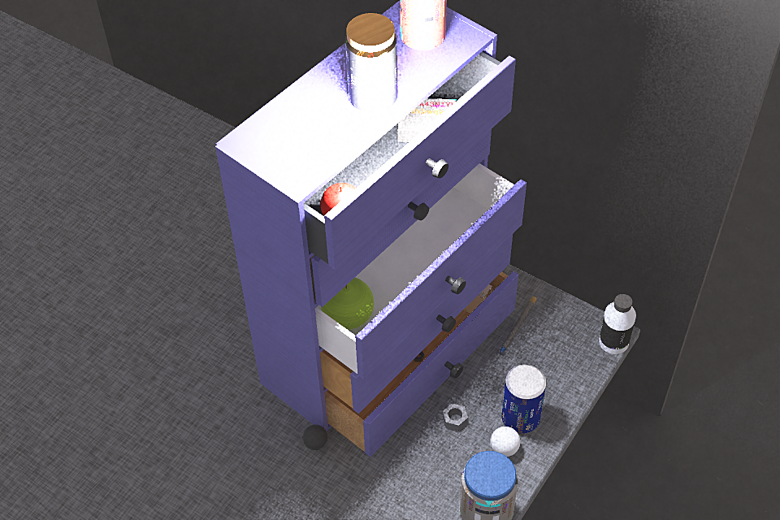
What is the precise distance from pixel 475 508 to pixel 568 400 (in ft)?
1.020

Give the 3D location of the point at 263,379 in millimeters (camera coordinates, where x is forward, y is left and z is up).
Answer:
(2093, 219, -206)

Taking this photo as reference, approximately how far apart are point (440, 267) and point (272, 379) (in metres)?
0.409

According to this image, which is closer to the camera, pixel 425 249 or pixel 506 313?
pixel 425 249

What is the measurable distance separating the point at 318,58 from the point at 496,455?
48.81 inches

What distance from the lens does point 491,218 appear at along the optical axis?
1886 mm

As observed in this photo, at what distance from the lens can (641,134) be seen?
2.361 metres

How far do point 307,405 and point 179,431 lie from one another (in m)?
0.230

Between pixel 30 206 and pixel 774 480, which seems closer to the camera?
pixel 30 206

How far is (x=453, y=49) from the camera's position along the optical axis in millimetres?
1746

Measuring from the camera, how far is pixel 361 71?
160.5 centimetres

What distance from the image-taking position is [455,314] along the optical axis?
6.668 feet

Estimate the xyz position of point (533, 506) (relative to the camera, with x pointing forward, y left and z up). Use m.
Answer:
(2.869, -0.341, -0.586)

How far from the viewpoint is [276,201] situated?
5.291 ft

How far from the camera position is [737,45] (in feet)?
6.820

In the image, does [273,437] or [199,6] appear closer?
[273,437]

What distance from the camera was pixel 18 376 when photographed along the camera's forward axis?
2134mm
